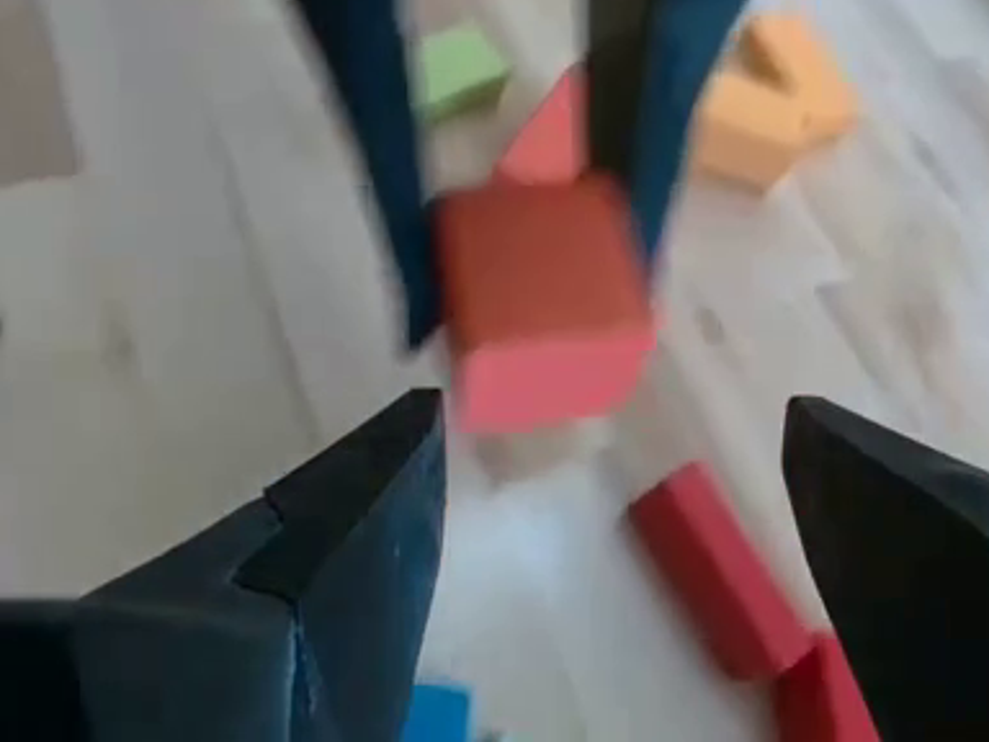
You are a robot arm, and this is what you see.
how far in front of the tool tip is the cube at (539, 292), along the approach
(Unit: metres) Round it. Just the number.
0.02
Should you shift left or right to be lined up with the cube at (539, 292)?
left
